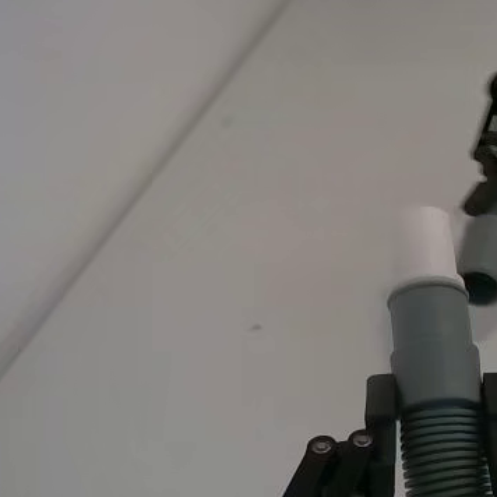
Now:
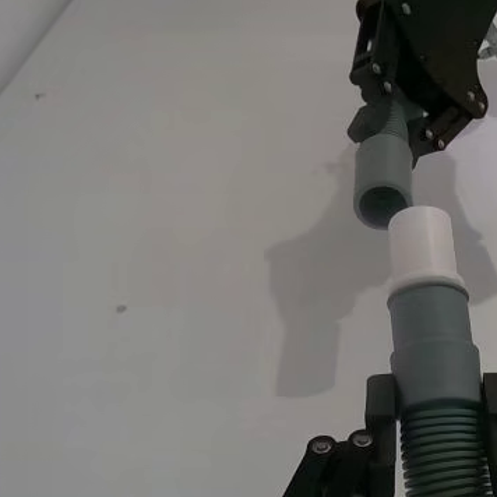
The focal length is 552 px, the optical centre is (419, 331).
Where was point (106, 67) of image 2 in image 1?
[286, 97]
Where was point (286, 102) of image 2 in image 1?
[433, 141]
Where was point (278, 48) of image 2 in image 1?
[436, 83]
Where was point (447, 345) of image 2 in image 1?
moved
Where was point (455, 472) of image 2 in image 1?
moved
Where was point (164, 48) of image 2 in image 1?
[336, 79]
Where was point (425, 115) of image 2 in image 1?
out of view
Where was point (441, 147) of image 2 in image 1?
out of view
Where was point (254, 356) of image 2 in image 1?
[358, 391]
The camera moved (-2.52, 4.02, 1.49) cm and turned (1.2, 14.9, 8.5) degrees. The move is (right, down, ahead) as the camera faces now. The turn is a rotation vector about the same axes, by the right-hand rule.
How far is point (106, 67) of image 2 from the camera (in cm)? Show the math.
Match in image 1: (286, 97)
Lens distortion: small
Without the rotation = (286, 97) rotated by (-1.2, -14.9, -8.5) degrees = (85, 121)
Shift in y = 121 − 67 = 54 px
Pixels from centre = 121 − 331 = -210 px
Depth = (focal length × move down − pixels from centre × move ahead) ÷ shift = (552 × 4.02 − (-210) × 1.49) ÷ 54 = (2219.04 − (-312.9)) ÷ 54 = 2531.94 ÷ 54 = 46.9 cm
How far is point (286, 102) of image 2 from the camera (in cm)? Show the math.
Match in image 1: (433, 141)
Lens distortion: small
Without the rotation = (433, 141) rotated by (-1.2, -14.9, -8.5) degrees = (259, 158)
Shift in y = 158 − 102 = 56 px
Pixels from centre = 158 − 331 = -173 px
Depth = (focal length × move down − pixels from centre × move ahead) ÷ shift = (552 × 4.02 − (-173) × 1.49) ÷ 56 = (2219.04 − (-257.77)) ÷ 56 = 2476.81 ÷ 56 = 44.2 cm
